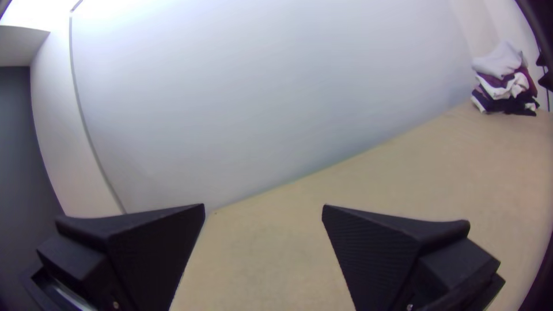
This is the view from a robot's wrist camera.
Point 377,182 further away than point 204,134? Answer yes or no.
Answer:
No
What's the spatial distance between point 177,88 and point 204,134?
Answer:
6.6 inches
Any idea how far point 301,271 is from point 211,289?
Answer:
6.2 inches
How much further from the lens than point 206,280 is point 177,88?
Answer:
9.6 inches
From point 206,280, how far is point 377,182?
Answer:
15.6 inches
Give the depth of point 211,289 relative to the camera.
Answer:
10.9 inches
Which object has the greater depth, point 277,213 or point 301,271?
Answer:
Point 277,213
